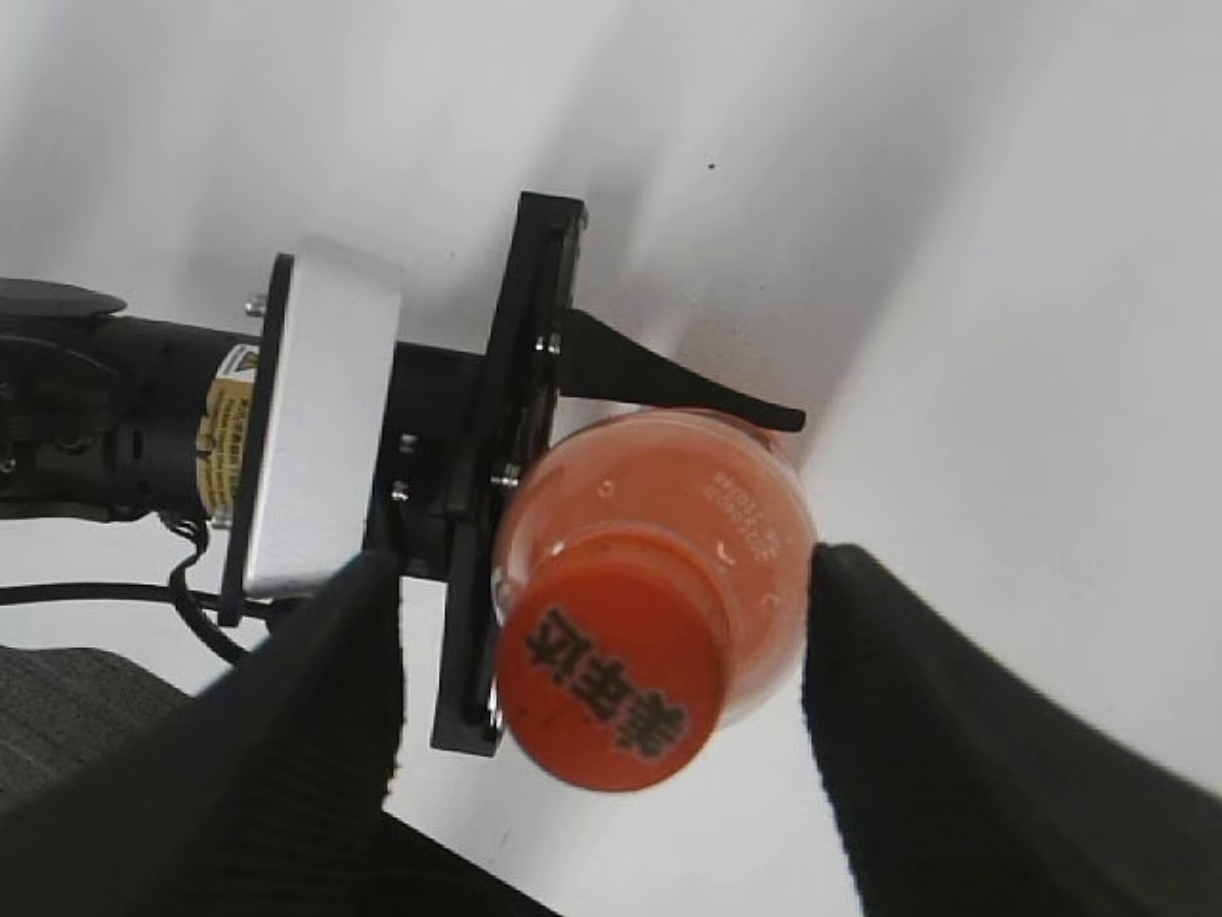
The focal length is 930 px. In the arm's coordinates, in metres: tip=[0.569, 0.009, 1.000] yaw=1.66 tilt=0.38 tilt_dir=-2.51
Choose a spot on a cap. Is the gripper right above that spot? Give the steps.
Cap: pixel (615, 698)
Going straight down, the gripper lands at: (606, 619)
Offset right in the picture ≈ 0.003 m
Offset up in the picture ≈ -0.007 m
Picture right, in the arm's axes = (cos(yaw), sin(yaw)) = (cos(1.66), sin(1.66)) = (-0.089, 0.996)
Picture up, in the arm's axes = (-sin(yaw), cos(yaw)) = (-0.996, -0.089)
Move = offset right × picture right + offset up × picture up = 0.003 × (-0.089, 0.996) + (-0.007) × (-0.996, -0.089) = (0.007, 0.004) m
Target = tip + move = (0.569, 0.009) + (0.007, 0.004) = (0.576, 0.013) m
Distance to move = √(0.007² + 0.004²) = 0.008 m
Lined up (within 0.02 m)? 0.008 < 0.02, so yes
